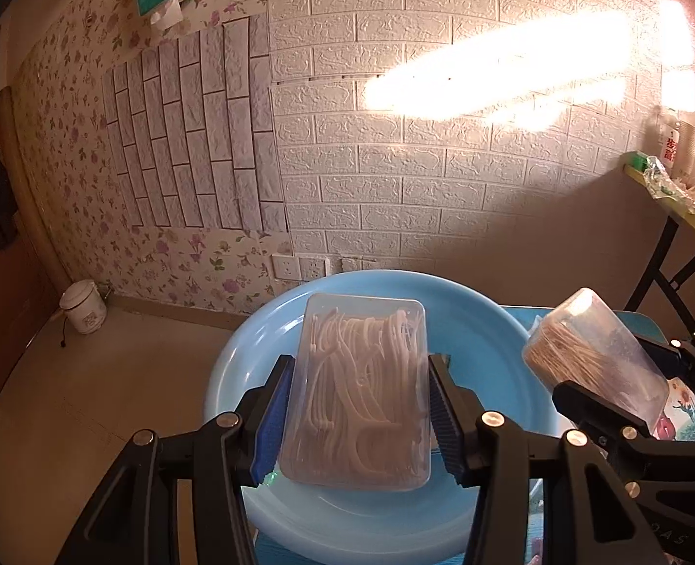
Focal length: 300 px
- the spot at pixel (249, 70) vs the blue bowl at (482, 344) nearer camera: The blue bowl at (482, 344).
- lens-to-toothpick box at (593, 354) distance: 4.4 inches.
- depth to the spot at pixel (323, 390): 4.3 inches.
